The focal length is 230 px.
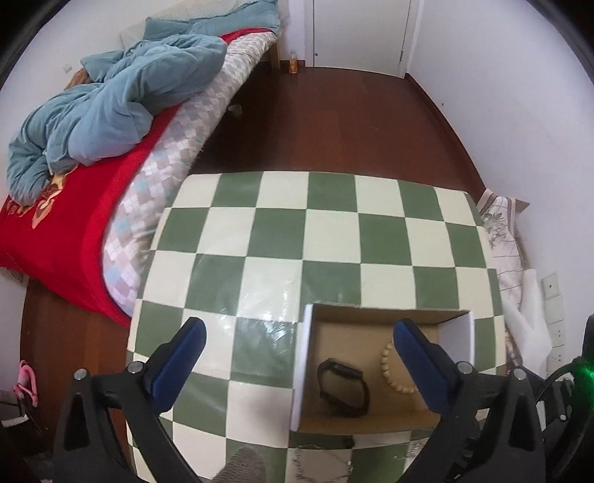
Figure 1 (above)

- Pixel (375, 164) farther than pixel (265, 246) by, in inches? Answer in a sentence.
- Pixel (375, 164) is farther by 27.2 in.
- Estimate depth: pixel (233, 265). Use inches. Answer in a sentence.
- It's about 11.7 in away.
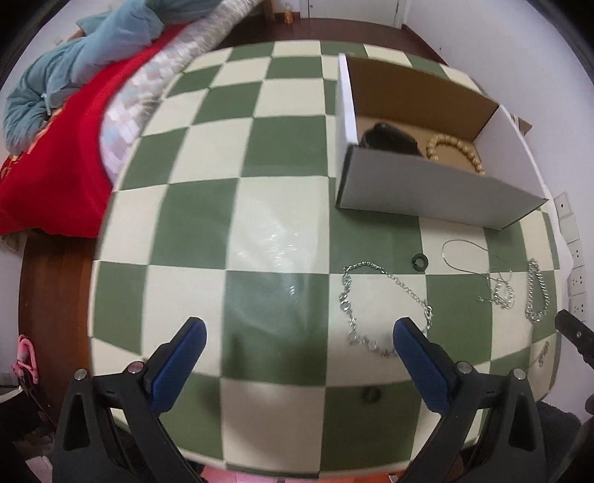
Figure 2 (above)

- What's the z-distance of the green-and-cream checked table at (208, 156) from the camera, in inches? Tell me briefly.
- Depth: 7.7 in.
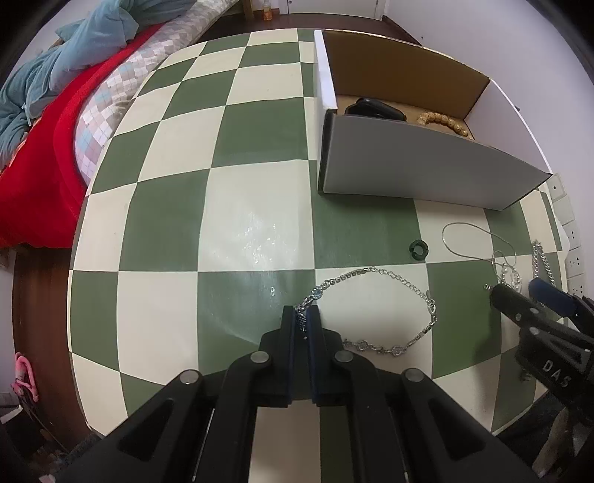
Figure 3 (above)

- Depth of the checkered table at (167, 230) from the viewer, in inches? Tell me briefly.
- 5.8 in.
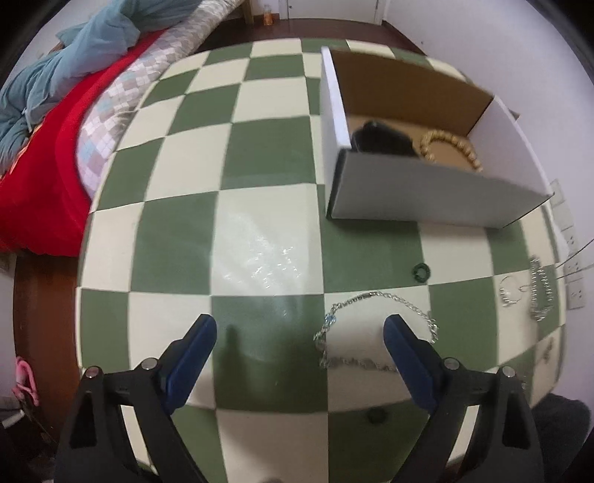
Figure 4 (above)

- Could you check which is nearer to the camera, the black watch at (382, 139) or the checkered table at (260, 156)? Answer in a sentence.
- The black watch is closer.
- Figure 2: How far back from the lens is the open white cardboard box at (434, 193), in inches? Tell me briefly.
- Maybe 5.4 in.
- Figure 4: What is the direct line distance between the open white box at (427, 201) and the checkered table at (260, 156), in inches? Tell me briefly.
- Looks like 5.2 in.
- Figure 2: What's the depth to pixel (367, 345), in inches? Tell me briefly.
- Maybe 5.7 in.
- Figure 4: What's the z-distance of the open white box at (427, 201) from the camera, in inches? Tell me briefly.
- Looks like 5.1 in.
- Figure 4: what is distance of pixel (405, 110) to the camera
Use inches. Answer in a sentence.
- The depth is 6.9 in.
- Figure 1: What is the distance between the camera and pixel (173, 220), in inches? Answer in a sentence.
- It's roughly 13.0 in from the lens.
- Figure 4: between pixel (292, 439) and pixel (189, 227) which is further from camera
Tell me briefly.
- Pixel (189, 227), by depth.
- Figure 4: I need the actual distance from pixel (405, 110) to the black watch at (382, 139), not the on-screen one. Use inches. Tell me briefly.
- 2.8 in
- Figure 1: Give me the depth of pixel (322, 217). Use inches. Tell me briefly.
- Maybe 12.8 in.
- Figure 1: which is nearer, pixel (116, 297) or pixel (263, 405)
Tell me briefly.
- Pixel (263, 405), it seems.
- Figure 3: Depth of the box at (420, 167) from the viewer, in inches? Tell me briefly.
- Approximately 4.6 in.
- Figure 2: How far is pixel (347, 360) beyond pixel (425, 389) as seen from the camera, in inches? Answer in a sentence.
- The gap is 2.9 in.
